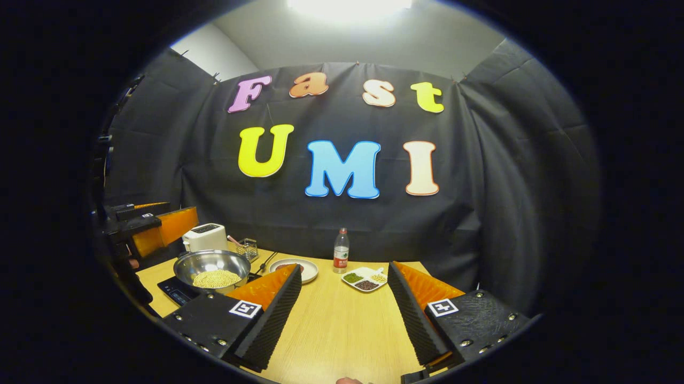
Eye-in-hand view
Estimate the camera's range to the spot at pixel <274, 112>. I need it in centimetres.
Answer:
81.8
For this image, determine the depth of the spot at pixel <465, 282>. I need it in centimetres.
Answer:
64.4
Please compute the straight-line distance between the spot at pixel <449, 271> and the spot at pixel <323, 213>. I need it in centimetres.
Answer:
75.7
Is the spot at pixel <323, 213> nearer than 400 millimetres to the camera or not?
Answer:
No.
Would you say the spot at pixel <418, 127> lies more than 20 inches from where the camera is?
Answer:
Yes.
